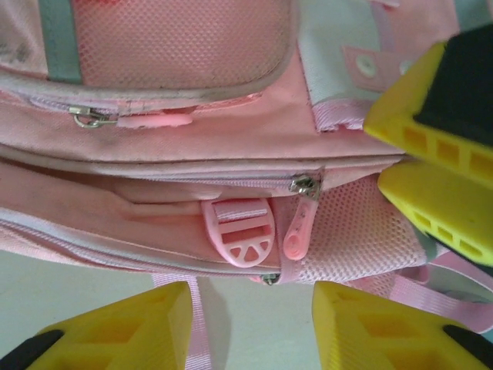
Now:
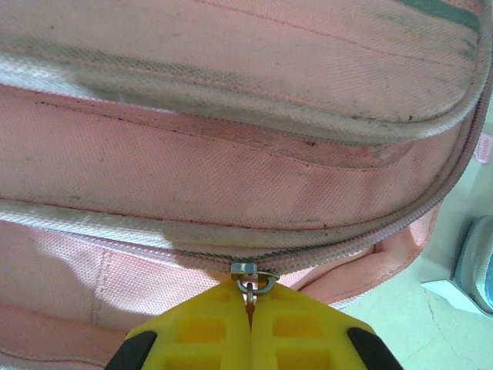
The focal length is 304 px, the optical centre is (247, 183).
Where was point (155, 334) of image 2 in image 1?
on the gripper
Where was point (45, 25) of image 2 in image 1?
out of view
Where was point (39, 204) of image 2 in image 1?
out of view
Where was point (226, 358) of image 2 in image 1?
on the gripper
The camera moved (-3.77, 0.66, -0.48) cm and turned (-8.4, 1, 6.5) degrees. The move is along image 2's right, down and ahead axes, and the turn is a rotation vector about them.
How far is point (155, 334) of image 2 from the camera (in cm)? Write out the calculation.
In image 1: it moves with the camera, so can't triangulate
Estimated depth ≈ 6.2 cm
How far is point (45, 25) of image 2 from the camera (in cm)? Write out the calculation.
In image 1: out of view, so can't triangulate
Estimated depth ≈ 6.8 cm
